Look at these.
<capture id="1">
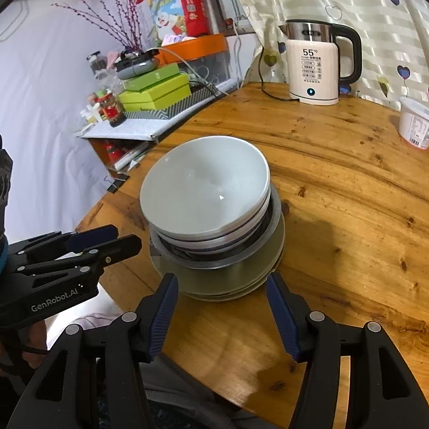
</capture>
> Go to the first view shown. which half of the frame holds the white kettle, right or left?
right
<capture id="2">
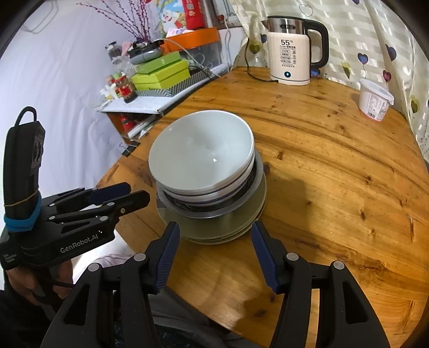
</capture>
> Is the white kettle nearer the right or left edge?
right
